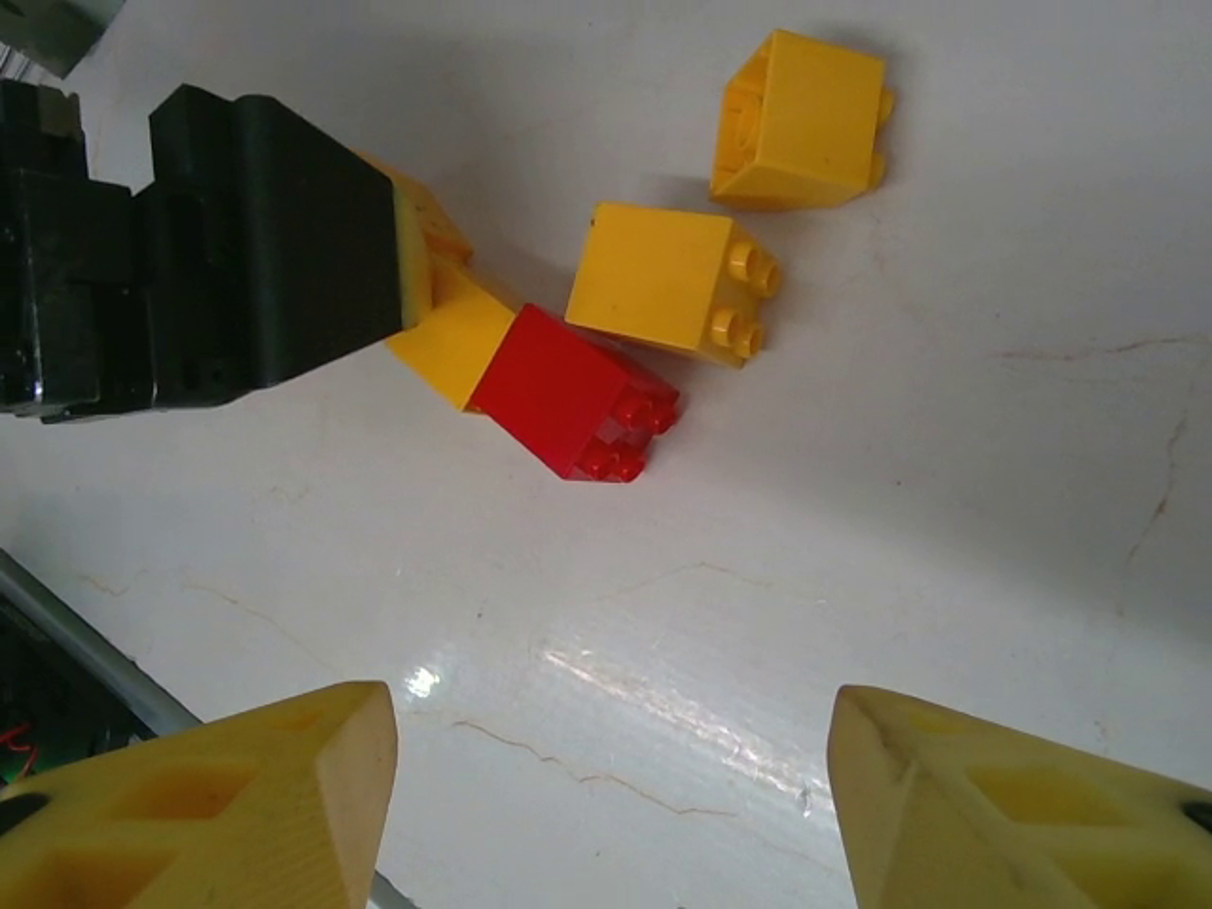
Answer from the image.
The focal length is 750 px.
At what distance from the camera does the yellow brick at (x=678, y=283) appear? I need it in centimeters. approx. 17.6 centimeters
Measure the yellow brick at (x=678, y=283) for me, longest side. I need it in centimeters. approx. 4.8 centimeters
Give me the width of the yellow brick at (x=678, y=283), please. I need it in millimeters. approx. 31 millimeters
